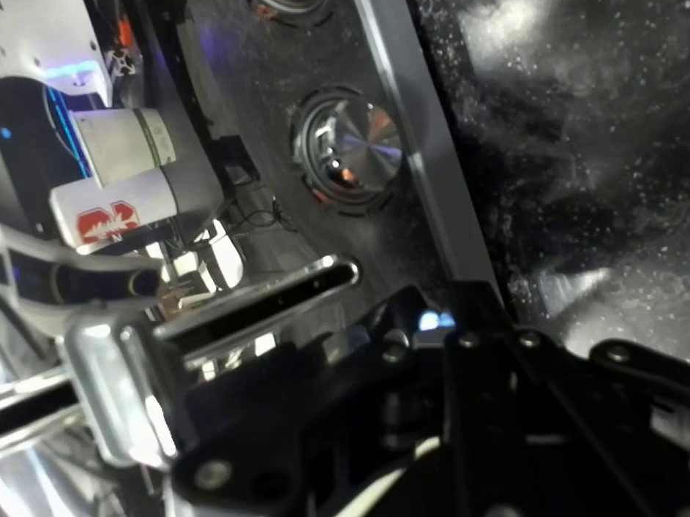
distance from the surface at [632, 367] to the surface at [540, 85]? Looks like 0.093 meters.
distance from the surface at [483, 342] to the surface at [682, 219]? Looks like 0.072 meters.
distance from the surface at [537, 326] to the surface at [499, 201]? Looks like 0.048 meters.
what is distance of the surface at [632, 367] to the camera Maybe 0.113 meters.
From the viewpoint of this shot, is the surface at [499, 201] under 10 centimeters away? no
